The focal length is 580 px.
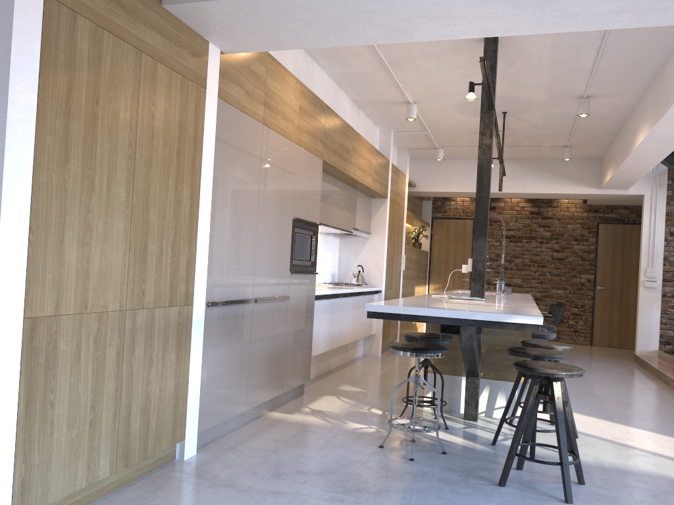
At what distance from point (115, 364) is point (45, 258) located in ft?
2.04

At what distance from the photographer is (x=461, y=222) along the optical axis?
1068 cm

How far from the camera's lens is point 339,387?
5265mm

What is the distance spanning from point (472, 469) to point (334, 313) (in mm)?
2615

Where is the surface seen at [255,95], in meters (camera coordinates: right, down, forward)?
(-0.52, -1.05, 3.69)

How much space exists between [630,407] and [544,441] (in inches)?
68.3

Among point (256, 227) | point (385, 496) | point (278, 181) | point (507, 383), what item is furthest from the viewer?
point (507, 383)

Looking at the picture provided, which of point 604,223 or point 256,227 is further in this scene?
point 604,223

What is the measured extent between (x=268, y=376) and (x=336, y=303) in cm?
169

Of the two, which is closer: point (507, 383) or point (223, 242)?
point (223, 242)

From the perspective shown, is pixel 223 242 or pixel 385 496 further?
pixel 223 242

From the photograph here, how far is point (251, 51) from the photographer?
3253 mm

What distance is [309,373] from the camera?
4.93m

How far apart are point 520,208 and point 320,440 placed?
7.84 meters

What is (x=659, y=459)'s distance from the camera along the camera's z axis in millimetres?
3615

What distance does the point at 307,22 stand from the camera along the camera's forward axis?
2817mm

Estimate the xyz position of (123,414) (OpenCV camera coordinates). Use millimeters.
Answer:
(-956, 686, 2612)

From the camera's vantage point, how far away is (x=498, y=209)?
10503 mm

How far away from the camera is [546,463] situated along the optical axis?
2.89 metres

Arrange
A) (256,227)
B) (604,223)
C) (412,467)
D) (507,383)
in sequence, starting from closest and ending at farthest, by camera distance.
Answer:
(412,467), (256,227), (507,383), (604,223)

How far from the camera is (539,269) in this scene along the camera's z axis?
10266mm

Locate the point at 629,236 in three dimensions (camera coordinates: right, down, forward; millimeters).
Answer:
(4929, -423, 9833)

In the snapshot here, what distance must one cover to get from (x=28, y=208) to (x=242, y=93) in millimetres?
1770
